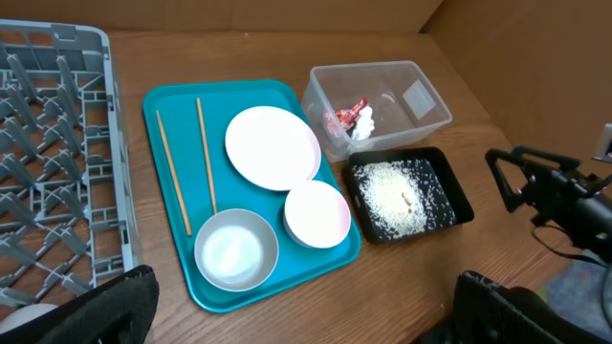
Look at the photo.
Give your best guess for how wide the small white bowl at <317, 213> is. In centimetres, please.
11.5 centimetres
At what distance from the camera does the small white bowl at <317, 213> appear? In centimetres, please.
55.1 centimetres
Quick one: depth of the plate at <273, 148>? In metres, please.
0.598 metres
